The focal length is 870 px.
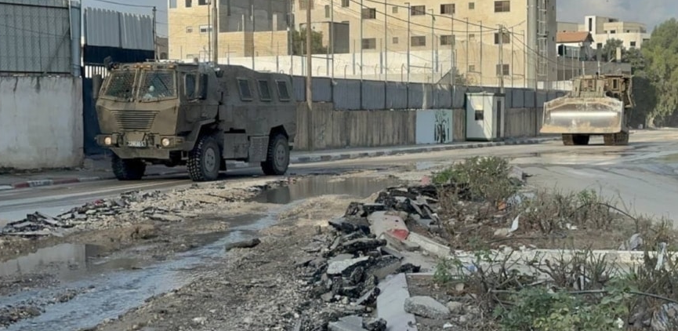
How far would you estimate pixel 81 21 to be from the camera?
23.3m

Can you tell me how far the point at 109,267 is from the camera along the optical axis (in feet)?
31.0

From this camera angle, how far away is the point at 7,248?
1043 cm

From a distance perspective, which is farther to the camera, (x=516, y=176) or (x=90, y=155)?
(x=90, y=155)

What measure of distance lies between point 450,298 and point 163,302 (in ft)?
8.32

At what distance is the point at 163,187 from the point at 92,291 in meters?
10.5

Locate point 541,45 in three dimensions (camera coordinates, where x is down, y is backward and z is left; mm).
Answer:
(-10345, -75562, -17502)

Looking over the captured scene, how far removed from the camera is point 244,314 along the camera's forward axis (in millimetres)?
7093

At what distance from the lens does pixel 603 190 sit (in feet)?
56.1

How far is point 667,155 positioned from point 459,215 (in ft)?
67.5

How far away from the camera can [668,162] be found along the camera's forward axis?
85.3 feet

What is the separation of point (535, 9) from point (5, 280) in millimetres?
72854

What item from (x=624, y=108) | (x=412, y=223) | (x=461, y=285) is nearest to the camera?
(x=461, y=285)

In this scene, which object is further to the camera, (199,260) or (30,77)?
(30,77)

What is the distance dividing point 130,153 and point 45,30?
535 centimetres

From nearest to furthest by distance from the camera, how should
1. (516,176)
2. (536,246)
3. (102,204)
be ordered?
(536,246), (102,204), (516,176)

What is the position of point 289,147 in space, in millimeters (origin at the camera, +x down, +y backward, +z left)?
(-467, -23073, 1309)

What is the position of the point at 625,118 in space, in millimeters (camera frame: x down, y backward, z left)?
(-2065, -38663, -12703)

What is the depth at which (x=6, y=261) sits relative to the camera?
9.73 m

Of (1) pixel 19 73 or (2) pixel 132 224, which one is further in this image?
(1) pixel 19 73

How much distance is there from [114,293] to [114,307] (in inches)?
22.8

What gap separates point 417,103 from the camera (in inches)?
1797

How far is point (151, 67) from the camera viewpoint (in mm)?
19190
